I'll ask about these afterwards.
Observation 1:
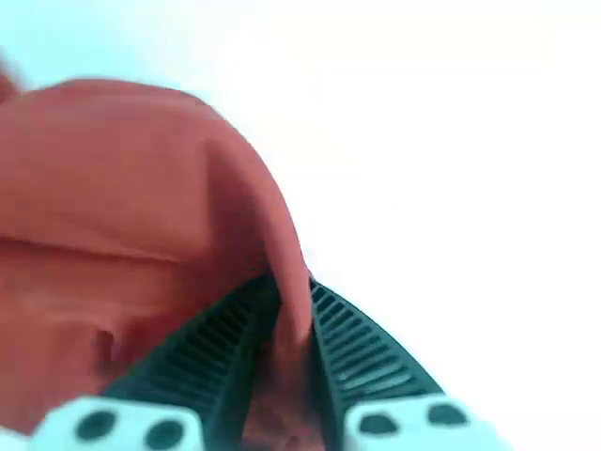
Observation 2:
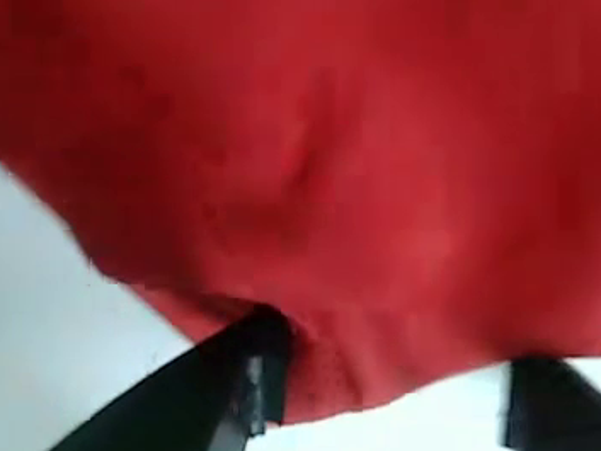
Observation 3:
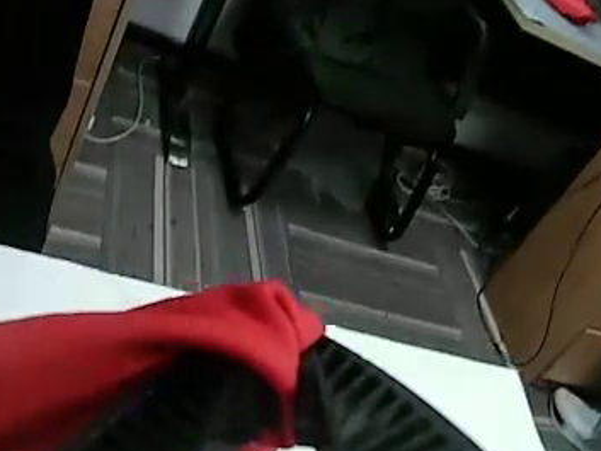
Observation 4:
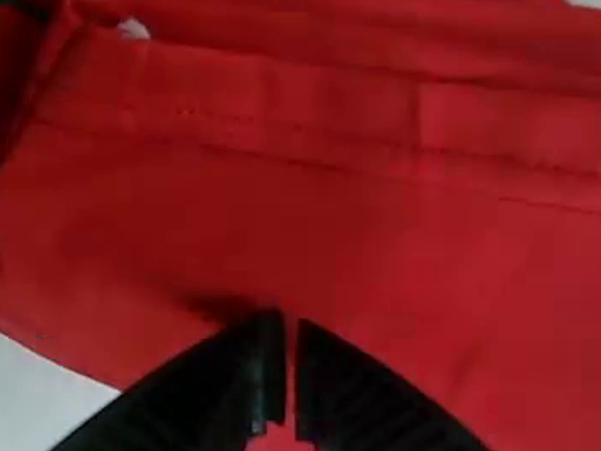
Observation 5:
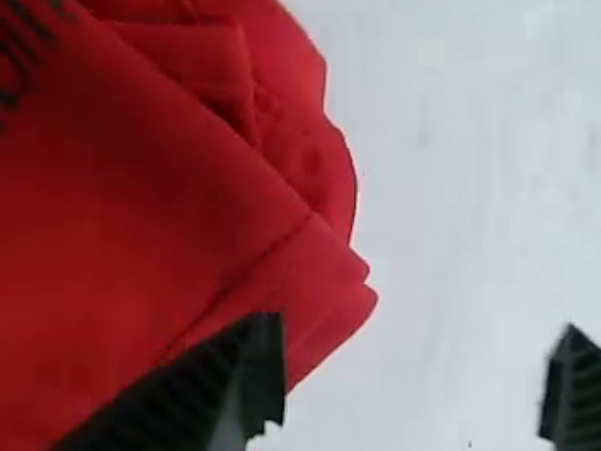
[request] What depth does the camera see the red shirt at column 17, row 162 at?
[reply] roughly 170 millimeters
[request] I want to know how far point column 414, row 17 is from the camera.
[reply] roughly 191 millimeters
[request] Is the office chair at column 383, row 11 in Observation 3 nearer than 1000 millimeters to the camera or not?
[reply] no
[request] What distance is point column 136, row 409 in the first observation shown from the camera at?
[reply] roughly 75 millimeters
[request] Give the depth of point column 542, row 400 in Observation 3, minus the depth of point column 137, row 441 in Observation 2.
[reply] 1771 millimeters
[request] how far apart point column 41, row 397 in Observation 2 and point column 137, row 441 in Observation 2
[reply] roughly 48 millimeters
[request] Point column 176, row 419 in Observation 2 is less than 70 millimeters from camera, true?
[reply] no
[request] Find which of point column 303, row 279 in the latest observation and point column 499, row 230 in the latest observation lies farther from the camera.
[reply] point column 499, row 230 in the latest observation
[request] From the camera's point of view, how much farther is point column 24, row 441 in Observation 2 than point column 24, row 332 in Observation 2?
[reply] roughly 23 millimeters
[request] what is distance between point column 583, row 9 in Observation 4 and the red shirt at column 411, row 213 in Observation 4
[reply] roughly 47 millimeters
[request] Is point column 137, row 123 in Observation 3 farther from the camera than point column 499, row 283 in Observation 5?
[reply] yes
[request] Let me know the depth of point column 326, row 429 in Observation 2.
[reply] roughly 131 millimeters
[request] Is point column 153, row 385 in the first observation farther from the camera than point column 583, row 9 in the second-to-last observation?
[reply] no
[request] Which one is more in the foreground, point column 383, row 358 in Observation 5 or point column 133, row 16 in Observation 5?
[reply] point column 133, row 16 in Observation 5
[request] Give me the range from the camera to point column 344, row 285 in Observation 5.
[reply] roughly 176 millimeters
